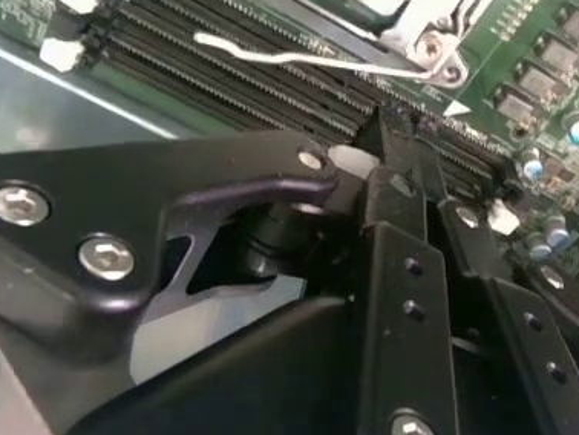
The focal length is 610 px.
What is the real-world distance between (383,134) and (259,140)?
0.04m

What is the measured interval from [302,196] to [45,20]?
0.13m

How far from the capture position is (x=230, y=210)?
97 millimetres

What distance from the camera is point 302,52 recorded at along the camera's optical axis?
18.6 cm

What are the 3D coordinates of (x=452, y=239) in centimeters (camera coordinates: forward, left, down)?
(11.3, -3.1, 0.4)

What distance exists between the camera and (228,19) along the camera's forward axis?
0.598ft

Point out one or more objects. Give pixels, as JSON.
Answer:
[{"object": "thin wire locking lever", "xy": [274, 57]}]

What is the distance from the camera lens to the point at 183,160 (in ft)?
0.31

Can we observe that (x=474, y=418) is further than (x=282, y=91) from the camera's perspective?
No

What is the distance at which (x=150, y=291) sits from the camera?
0.237ft

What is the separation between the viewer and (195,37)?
0.612ft

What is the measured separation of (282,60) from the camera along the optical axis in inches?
7.39

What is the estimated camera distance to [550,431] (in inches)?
2.79

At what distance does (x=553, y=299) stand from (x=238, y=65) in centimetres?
12.3

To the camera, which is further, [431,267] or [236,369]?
[431,267]

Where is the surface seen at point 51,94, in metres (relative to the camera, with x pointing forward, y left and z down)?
(0.194, 0.073, -0.039)

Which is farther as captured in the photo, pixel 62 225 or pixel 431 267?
pixel 431 267

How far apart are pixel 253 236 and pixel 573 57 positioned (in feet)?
0.39
